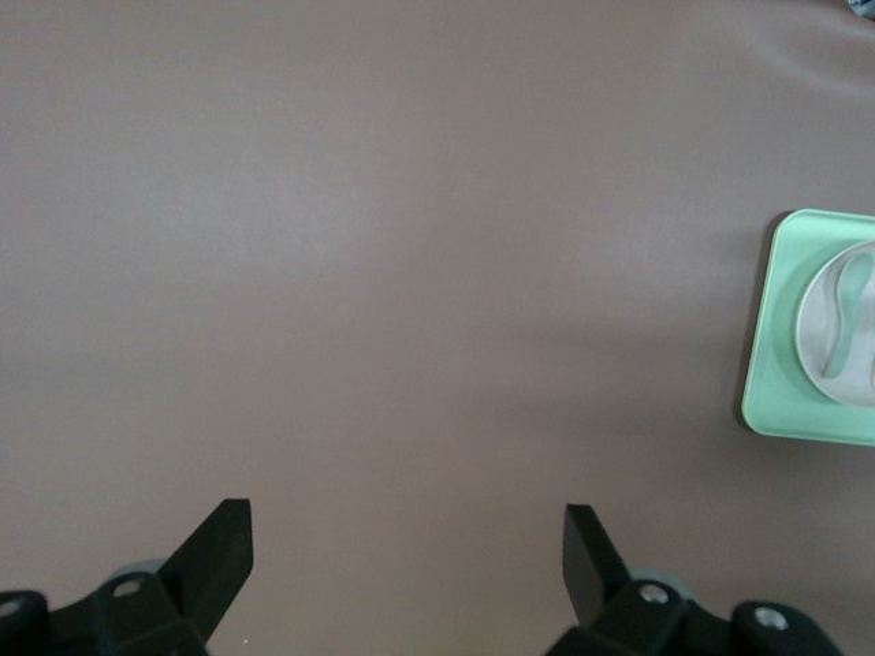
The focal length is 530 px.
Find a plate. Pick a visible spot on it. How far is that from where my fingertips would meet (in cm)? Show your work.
Where the fingertips would meet: pixel (408, 534), depth ≈ 16.4 cm
Plate: pixel (820, 321), depth ≈ 59.8 cm
Ahead = object depth - fingertip depth = 59.8 - 16.4 = 43.4 cm
Right of the fingertips ≈ 44.2 cm
Down from the fingertips ≈ -7.6 cm
Total distance = sqrt(ahead^2 + right^2 + down^2) = sqrt(43.4^2 + 44.2^2 + (-7.6)^2) = 62.4 cm
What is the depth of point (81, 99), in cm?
56.6
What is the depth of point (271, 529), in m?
0.628
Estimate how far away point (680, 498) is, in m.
0.638
